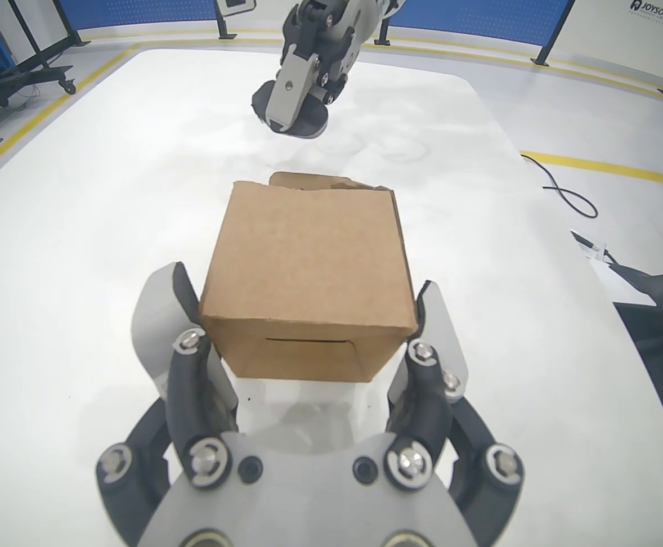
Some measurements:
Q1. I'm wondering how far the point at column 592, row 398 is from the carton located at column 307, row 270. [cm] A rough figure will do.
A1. Around 21 centimeters.

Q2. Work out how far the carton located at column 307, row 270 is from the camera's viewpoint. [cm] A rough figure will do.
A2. 10 centimeters or so.

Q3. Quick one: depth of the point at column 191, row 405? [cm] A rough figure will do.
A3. Roughly 7 centimeters from the viewpoint.

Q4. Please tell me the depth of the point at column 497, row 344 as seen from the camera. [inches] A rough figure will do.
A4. Somewhere near 7 inches.

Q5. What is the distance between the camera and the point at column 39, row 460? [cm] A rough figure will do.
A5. Close to 11 centimeters.

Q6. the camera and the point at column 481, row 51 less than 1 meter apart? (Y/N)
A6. N

